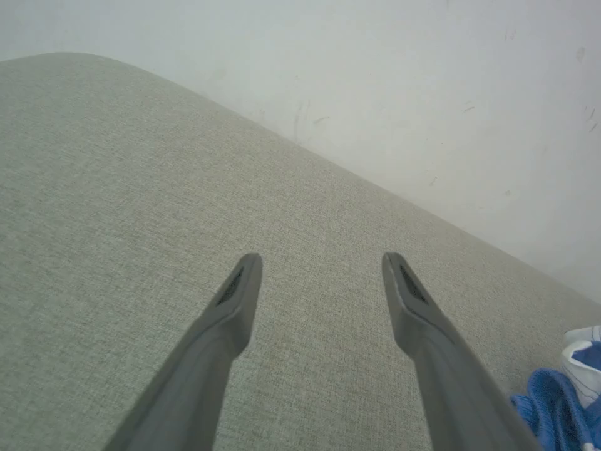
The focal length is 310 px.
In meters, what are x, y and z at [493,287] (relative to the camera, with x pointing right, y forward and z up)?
(0.213, 0.321, -0.069)

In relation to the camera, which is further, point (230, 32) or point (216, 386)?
point (230, 32)

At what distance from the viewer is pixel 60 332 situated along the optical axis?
161mm

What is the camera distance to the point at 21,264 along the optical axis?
0.178m

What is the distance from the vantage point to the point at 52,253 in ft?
0.615

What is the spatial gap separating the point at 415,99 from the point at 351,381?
43.0 cm

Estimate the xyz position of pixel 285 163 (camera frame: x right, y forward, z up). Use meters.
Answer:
(-0.016, 0.355, 0.071)

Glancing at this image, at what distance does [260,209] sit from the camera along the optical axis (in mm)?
269

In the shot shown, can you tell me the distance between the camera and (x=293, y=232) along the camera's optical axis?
0.860 ft

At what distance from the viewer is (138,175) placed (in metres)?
0.253

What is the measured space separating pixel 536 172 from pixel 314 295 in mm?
489

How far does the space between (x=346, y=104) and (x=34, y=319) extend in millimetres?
463

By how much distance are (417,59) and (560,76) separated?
0.681 feet

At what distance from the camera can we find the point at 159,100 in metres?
0.362

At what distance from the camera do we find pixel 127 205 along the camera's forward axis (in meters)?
0.228

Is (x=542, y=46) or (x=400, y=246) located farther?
(x=542, y=46)

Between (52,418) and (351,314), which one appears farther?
(351,314)

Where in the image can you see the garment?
(598,388)
